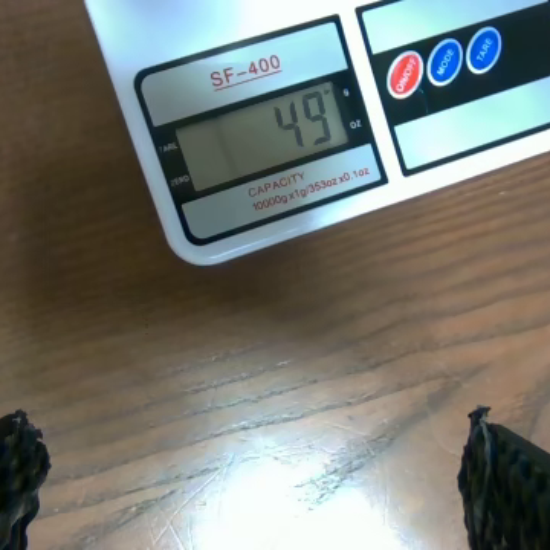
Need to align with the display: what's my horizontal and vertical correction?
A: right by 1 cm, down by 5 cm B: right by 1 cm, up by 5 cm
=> B
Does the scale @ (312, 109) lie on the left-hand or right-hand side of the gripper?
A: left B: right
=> B
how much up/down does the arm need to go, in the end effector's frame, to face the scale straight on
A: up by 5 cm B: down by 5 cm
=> A
